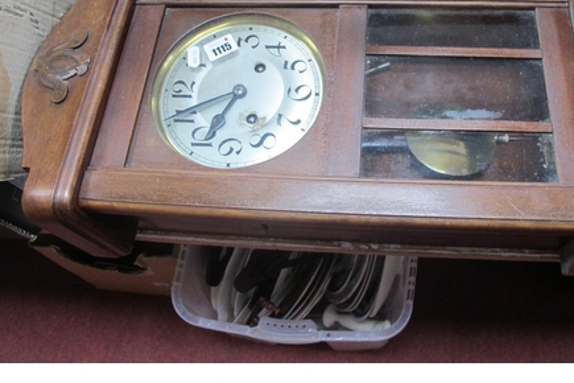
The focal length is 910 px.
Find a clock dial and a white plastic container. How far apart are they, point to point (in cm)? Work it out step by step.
Clock dial: at (238, 90), depth ~ 110.4 cm
White plastic container: at (280, 329), depth ~ 133.1 cm
Offset across the image ~ 34.6 cm
Depth offset = 133.1 - 110.4 = 22.7 cm
Distance = sqrt(offset across the image**2 + depth offset**2) = sqrt(34.6**2 + 22.7**2) = 41.4 cm
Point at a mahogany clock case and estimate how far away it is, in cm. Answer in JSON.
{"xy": [378, 136], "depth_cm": 103.5}
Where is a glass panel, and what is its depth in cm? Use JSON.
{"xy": [458, 156], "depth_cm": 102.7}
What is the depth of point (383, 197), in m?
0.989
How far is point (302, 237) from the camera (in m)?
1.080
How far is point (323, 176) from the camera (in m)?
1.006
